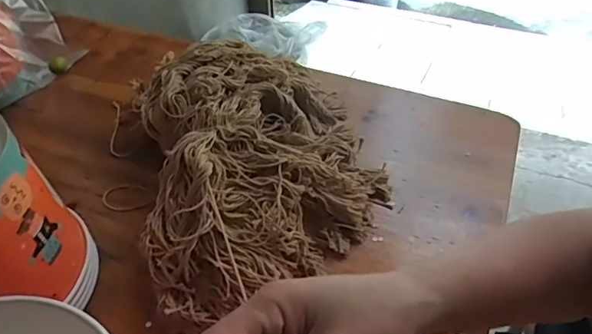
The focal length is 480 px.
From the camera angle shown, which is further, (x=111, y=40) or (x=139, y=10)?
(x=139, y=10)

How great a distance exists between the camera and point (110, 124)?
589 millimetres

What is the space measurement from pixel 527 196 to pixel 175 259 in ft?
4.315

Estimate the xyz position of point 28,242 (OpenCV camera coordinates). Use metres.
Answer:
(-0.195, 0.055, 0.352)

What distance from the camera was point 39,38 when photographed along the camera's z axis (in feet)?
2.143

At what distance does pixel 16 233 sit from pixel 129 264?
0.401ft

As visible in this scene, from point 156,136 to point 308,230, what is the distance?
0.184 m

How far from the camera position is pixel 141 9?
1.149 metres

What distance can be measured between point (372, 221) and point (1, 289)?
31.8cm

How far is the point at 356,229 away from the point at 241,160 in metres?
0.129

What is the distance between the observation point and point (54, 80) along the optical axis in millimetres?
669

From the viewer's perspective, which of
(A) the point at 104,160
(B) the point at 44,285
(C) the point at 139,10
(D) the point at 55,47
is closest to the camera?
(B) the point at 44,285

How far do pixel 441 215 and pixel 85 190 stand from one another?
375 millimetres

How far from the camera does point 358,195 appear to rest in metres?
0.477

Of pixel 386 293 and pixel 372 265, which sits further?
pixel 372 265

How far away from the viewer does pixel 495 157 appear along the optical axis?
55.4cm

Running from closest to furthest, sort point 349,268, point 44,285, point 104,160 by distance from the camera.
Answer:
1. point 44,285
2. point 349,268
3. point 104,160

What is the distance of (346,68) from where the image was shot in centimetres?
275.2

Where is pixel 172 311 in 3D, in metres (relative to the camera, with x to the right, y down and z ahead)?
(-0.098, 0.115, 0.386)

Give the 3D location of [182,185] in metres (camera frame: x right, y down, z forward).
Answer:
(-0.103, 0.017, 0.441)

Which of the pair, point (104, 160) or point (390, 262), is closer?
point (390, 262)

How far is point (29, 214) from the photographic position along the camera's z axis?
0.351m

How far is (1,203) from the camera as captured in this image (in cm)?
32.8
